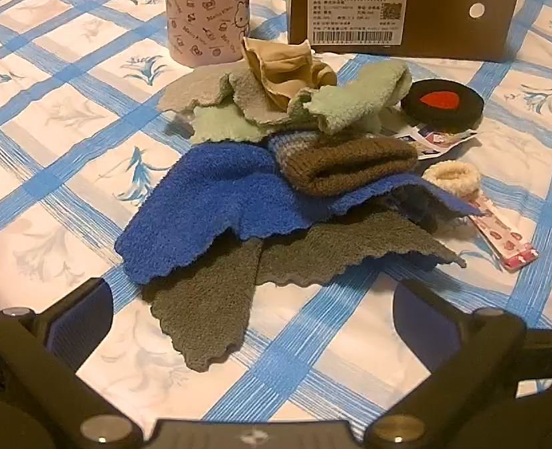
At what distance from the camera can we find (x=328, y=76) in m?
0.39

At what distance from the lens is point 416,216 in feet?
1.14

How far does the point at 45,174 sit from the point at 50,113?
0.08 meters

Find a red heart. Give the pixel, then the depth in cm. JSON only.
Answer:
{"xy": [440, 104], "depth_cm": 43.8}

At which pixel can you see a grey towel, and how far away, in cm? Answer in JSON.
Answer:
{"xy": [214, 302], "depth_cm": 30.5}

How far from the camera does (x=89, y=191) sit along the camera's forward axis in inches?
14.62

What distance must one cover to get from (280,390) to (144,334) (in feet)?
0.30

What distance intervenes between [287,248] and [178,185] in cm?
8.6

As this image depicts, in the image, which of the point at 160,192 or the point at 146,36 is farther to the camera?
the point at 146,36

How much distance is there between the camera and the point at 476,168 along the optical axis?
404 millimetres

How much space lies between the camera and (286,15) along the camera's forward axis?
0.55 m

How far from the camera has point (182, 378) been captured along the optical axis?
283 millimetres

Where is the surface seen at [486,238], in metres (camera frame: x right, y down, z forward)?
(0.158, 0.013, 0.351)

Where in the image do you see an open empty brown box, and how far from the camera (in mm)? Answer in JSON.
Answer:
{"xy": [401, 7], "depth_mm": 458}

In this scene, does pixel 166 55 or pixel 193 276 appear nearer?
pixel 193 276

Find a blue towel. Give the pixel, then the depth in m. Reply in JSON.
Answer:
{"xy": [199, 201], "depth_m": 0.328}

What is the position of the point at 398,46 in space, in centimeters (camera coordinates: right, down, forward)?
(13.2, -18.6, 49.5)

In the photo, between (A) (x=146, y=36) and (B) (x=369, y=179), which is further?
(A) (x=146, y=36)

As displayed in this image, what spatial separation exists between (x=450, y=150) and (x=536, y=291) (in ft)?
0.50

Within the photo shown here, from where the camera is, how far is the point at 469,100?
17.49 inches

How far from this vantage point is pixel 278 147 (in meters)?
0.35

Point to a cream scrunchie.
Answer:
[451,179]
